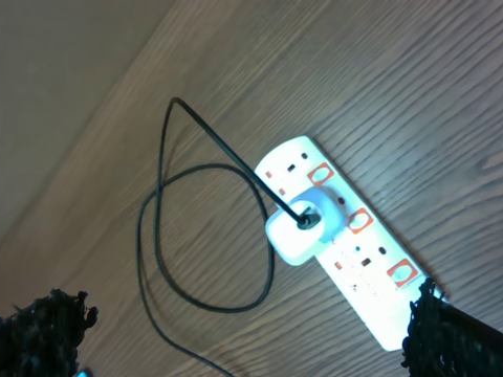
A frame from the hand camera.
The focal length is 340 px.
<question>how far r the fingers from the socket strip at column 363, row 257
(in cm)</question>
<answer>around 22.7 centimeters</answer>
